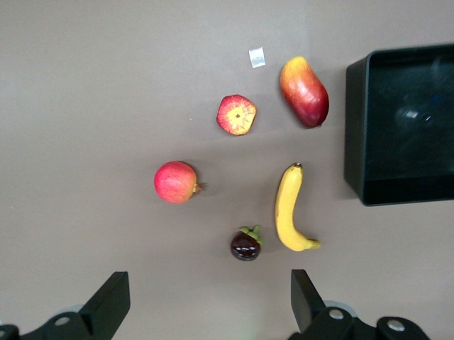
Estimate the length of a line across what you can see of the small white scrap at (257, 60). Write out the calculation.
Actual span ~ 3.1 cm
Edges: (255, 49), (259, 67)
Span in pixels = sqrt((259 - 255)**2 + (67 - 49)**2) = 18 px
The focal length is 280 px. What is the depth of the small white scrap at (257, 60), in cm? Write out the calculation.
Depth = focal length * actual span / span in pixels = 280 * 3.1 / 18 = 48.2 cm
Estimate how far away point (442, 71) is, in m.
0.482
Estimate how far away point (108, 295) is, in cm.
12.5
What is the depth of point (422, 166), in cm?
53.0
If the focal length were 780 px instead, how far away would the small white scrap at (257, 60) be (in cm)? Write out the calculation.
Depth = focal length * actual span / span in pixels = 780 * 3.1 / 18 = 134.3 cm
